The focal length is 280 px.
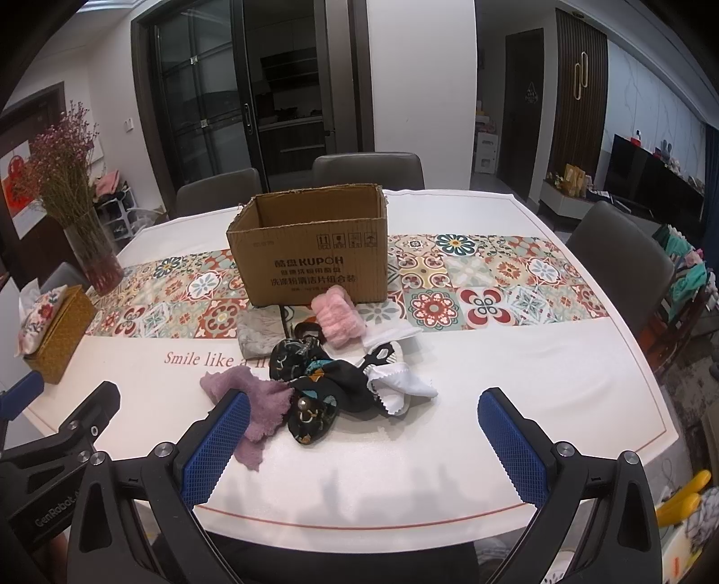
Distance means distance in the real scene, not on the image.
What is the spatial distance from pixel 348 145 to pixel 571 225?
2188 millimetres

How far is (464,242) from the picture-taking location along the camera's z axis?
1.939 ft

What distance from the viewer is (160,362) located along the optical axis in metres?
0.386

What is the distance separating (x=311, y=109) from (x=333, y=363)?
3935 mm

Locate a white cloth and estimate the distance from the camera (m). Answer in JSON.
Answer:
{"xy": [400, 387], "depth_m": 0.280}

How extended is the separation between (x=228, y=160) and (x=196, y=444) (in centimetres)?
203.6

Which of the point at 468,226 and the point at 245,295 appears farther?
the point at 468,226

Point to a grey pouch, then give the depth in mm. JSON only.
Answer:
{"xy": [259, 330], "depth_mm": 408}

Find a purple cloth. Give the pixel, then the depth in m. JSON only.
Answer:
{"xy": [256, 395], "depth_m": 0.315}

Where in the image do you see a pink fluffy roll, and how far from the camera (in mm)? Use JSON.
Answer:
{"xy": [339, 317], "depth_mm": 376}

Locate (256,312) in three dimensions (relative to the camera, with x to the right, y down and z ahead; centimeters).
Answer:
(-17.7, 0.5, 43.6)

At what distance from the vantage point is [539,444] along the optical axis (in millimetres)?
67

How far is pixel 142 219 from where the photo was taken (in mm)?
1448

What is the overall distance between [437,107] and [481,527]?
173.6cm

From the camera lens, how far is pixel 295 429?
0.297 m

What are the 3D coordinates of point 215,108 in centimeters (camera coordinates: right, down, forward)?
(-97.2, -131.5, 125.7)

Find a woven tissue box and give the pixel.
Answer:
(54,333)

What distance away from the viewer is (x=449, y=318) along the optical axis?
0.427 m

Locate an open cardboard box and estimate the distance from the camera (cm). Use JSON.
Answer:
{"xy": [315, 256], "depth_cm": 39.1}

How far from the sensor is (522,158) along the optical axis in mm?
2498

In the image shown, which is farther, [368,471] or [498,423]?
[368,471]

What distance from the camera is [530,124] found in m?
2.131
